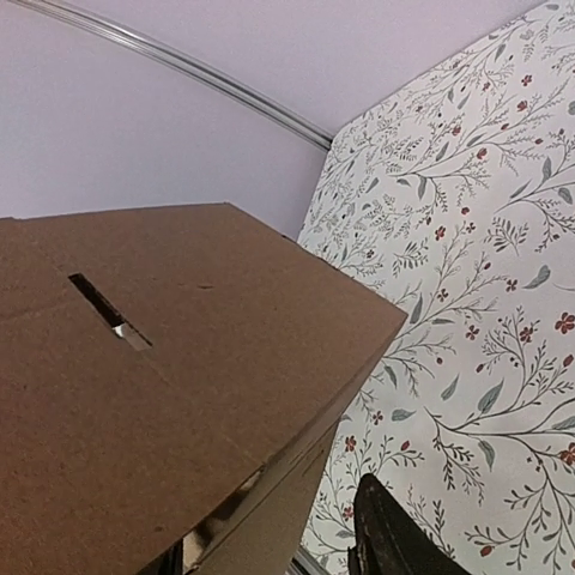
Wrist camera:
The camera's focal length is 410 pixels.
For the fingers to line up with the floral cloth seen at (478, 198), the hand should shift 9.0 in to the right.
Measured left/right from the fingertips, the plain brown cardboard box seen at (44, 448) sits 1.4 in to the left.
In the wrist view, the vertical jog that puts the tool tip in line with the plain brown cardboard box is 1.6 in up.
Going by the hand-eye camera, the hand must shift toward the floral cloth up.
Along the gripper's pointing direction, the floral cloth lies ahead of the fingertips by 12.6 in.
